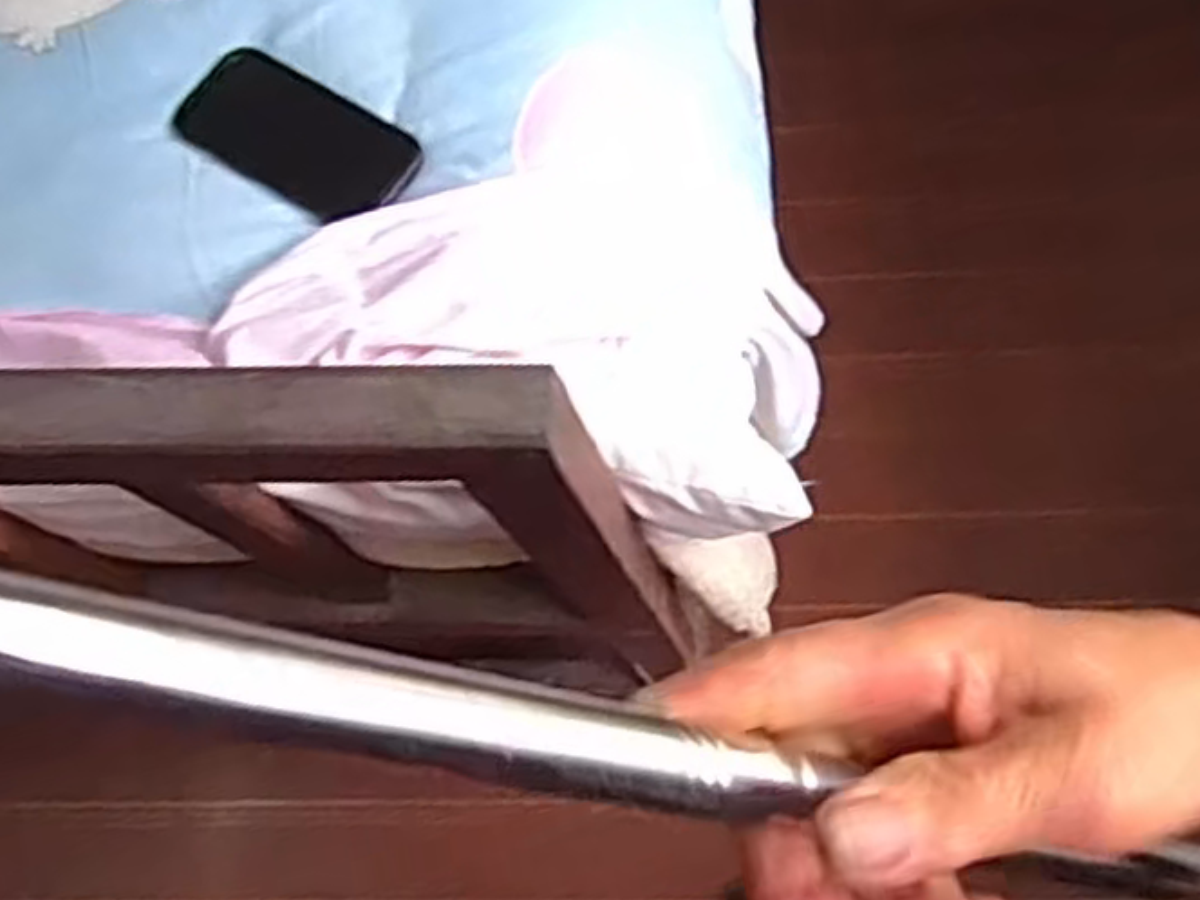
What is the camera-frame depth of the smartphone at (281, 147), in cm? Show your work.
Opposite edges: (199, 81), (399, 198)
Physical size across the line of sight ≈ 15.7 cm
Size in the image = √((399 - 199)² + (198 - 81)²) = 232 px
Focal length ≈ 1260 px
Distance = focal length × physical size / size in the image = 1260 × 15.7 / 232 = 85.3 cm
